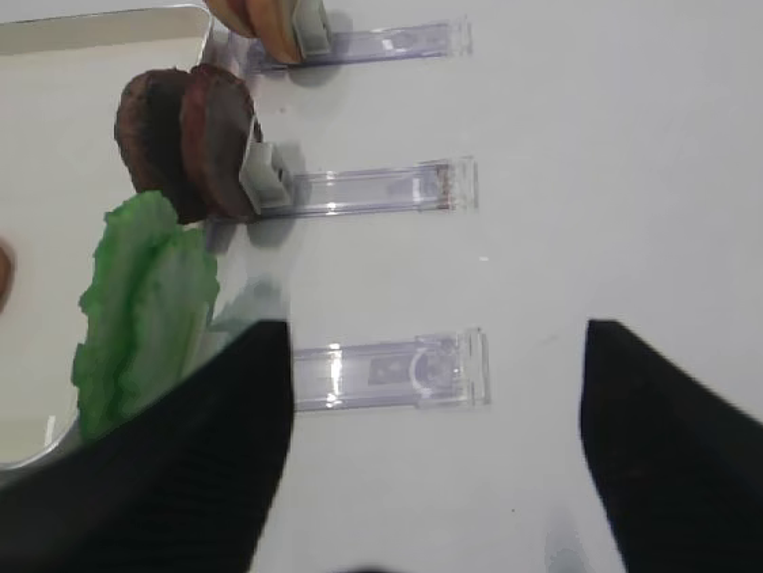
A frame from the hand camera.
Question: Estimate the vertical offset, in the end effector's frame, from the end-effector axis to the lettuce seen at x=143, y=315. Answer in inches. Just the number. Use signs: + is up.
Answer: -2.5

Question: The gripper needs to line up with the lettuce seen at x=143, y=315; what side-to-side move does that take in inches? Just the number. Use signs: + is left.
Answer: +4.6

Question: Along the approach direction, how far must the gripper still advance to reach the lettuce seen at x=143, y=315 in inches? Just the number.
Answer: 5.1

